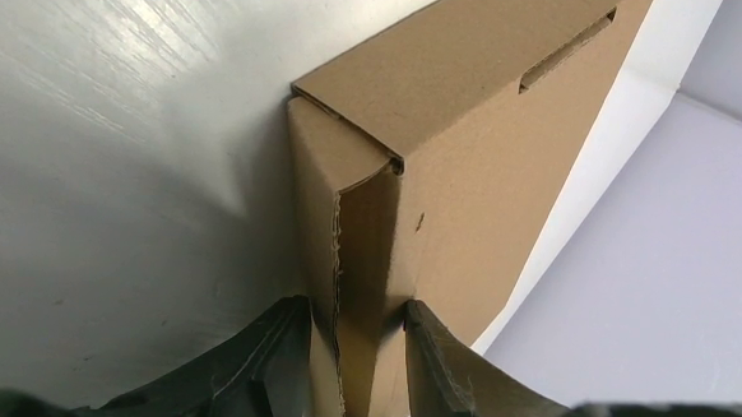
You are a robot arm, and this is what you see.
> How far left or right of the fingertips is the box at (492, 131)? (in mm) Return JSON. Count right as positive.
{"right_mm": 33}
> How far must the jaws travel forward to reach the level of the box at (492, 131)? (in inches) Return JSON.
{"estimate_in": 0.6}
